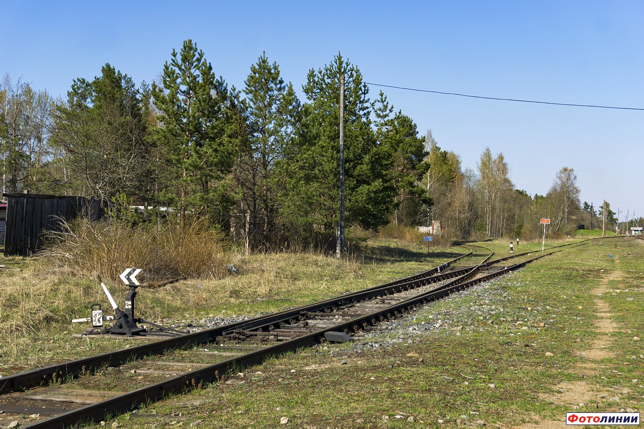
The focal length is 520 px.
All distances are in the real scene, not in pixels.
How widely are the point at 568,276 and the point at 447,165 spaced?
53.8 m

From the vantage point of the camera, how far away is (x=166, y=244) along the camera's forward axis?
49.6 ft

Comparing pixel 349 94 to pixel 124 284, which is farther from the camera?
pixel 349 94

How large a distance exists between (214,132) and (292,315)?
16.0 metres

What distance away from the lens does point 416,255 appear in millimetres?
33156

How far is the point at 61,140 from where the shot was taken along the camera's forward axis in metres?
24.6

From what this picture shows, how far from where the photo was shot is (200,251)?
15.9 metres

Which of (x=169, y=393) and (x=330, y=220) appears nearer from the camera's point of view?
(x=169, y=393)

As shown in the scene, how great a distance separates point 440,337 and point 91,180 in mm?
22887

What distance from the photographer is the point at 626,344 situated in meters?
8.02

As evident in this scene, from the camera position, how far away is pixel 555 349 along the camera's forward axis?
778 centimetres

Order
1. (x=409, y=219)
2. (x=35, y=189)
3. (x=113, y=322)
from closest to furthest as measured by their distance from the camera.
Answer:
(x=113, y=322), (x=35, y=189), (x=409, y=219)

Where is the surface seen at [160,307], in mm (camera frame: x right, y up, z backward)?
(-3605, -2069, -11586)

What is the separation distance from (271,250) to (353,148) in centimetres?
717

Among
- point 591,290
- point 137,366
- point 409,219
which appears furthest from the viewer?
point 409,219

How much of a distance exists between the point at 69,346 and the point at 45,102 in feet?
155

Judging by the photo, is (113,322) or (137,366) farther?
(113,322)

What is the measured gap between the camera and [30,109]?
1793 inches

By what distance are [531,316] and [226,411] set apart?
25.4ft

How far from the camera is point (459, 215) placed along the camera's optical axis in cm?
7775

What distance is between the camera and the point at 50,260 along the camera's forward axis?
46.0 ft

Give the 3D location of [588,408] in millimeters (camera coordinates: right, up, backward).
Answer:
(2579, -1879, -5023)

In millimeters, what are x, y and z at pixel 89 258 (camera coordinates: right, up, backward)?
(-6043, -1146, -13531)
